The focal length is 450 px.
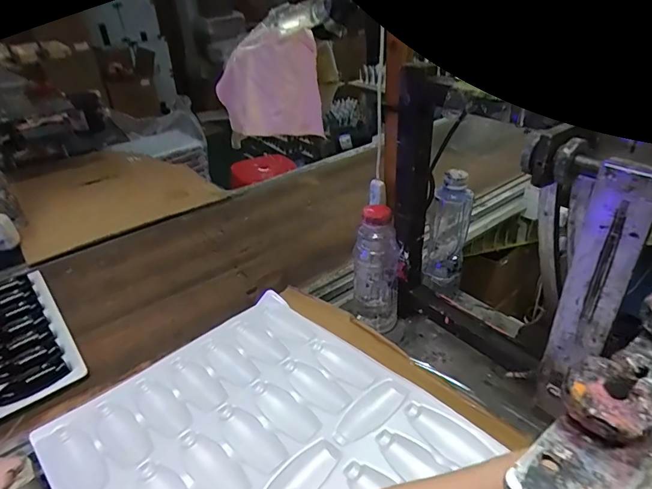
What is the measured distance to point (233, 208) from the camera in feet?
3.762

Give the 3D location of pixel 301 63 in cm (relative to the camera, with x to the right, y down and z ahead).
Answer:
(-2.9, -20.9, 52.0)

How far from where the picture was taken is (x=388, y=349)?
25.49 inches

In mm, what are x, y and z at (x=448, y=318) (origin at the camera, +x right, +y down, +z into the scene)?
(171, 103, 630)

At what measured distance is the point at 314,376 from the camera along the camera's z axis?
599 mm

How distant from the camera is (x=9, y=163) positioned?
4.361ft

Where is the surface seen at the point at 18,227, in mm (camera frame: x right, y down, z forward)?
(-716, -40, 1048)

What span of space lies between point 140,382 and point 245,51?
44.9cm

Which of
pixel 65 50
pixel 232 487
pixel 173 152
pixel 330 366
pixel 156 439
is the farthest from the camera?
pixel 173 152

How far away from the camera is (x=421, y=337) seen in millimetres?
681

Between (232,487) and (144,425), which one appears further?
(144,425)

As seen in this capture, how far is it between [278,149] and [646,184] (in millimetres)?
2436

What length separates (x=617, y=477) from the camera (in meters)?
0.161

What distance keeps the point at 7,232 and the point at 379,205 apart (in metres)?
0.826

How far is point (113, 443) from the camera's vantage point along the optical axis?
1.707 ft

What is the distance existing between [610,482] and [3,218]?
112.0 cm

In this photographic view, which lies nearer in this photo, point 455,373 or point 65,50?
point 455,373

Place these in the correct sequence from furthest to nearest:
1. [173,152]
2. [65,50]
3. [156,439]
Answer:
[173,152], [65,50], [156,439]

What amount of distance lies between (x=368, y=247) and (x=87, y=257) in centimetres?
68.3

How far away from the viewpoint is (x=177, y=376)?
60.1 centimetres

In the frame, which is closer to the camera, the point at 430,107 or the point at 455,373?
the point at 430,107

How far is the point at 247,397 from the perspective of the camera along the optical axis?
57.2 centimetres

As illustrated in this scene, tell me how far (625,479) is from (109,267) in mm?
972
